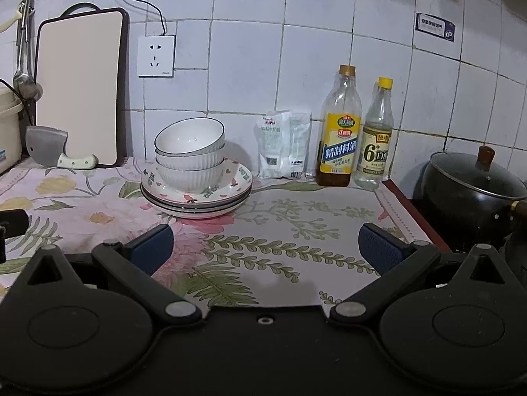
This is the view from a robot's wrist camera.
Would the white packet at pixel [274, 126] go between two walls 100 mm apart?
yes
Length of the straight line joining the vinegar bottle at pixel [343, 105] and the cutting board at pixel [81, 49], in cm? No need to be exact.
61 cm
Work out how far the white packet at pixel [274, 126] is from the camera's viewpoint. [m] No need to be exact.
0.61 m
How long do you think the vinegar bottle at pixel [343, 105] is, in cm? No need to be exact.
26 cm
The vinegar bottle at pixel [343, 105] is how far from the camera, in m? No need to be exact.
0.57 m
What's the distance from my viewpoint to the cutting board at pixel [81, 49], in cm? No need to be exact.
54 cm
